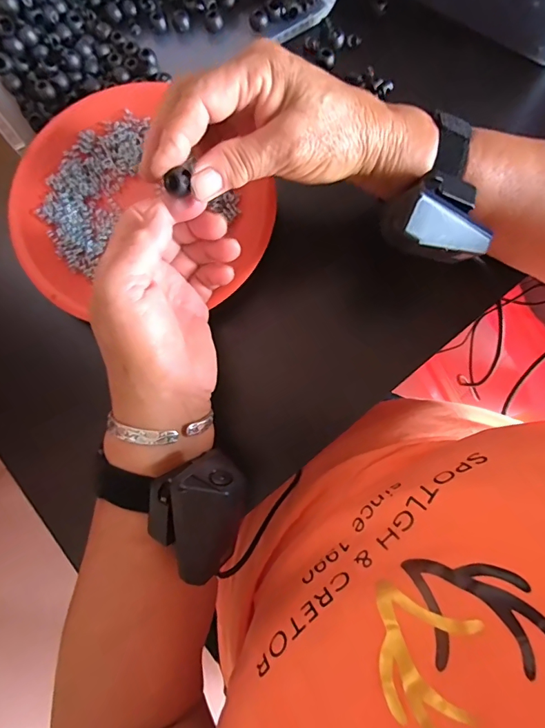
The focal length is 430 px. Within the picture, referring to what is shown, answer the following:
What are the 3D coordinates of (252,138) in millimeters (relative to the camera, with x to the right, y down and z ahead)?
(-11, -121, 230)

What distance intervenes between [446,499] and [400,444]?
0.347ft

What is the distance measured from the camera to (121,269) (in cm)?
21.6

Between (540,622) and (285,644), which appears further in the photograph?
(285,644)

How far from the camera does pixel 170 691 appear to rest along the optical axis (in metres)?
0.249

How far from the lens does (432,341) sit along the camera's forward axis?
38.1 centimetres

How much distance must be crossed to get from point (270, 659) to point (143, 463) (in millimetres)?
122

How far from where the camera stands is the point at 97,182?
344 mm

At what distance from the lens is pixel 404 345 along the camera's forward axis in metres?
0.394

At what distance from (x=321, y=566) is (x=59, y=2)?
47.0 cm

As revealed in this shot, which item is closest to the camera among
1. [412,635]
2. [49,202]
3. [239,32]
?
[412,635]

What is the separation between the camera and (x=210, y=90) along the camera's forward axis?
0.707 feet

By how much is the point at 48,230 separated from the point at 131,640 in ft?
0.942

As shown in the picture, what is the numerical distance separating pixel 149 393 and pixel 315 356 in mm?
226

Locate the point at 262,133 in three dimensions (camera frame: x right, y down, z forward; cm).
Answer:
(-0.5, -12.3, 22.9)

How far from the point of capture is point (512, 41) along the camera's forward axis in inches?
14.43

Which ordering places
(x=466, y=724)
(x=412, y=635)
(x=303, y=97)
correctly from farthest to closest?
(x=303, y=97), (x=412, y=635), (x=466, y=724)

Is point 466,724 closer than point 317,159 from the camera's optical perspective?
Yes

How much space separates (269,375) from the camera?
16.64 inches

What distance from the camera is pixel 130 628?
242mm

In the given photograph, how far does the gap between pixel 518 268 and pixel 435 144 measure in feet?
0.389

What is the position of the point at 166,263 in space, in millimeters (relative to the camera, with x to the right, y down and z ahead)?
(-66, -63, 268)

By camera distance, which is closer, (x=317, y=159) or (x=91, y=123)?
(x=317, y=159)
